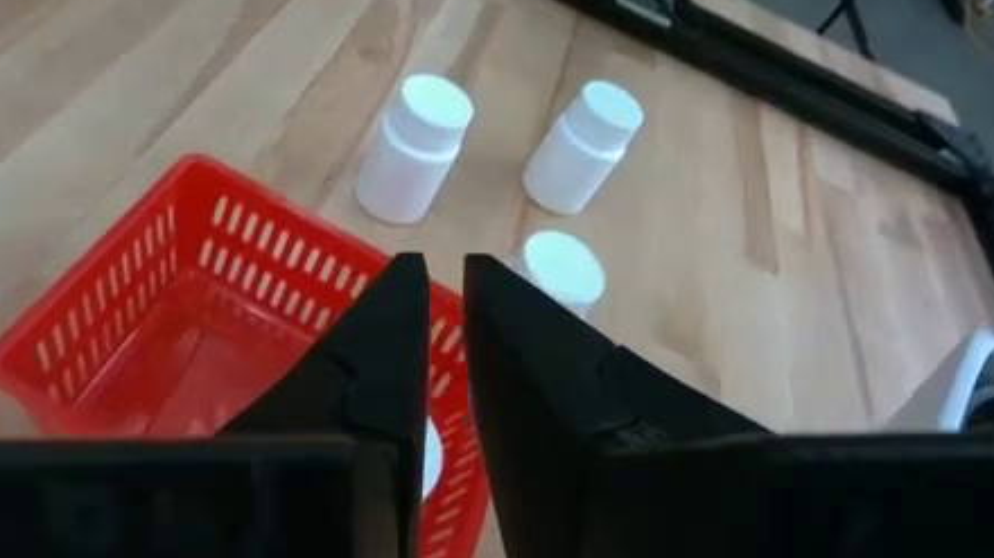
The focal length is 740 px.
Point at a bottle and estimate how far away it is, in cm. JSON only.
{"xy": [428, 116], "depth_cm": 33.1}
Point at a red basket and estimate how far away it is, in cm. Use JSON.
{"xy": [181, 317], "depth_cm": 29.8}
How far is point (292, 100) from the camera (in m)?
0.413
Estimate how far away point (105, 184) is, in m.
0.334
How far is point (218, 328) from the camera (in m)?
0.300
